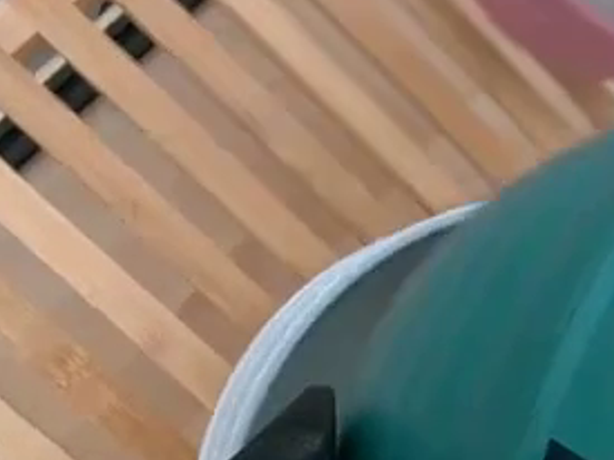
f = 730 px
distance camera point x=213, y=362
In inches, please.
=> 9 inches
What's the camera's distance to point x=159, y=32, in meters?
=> 0.25 meters
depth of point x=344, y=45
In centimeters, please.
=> 28 centimeters
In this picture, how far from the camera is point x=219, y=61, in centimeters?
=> 26 centimeters
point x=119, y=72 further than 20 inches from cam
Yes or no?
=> no
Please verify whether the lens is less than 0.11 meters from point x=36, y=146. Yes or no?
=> no
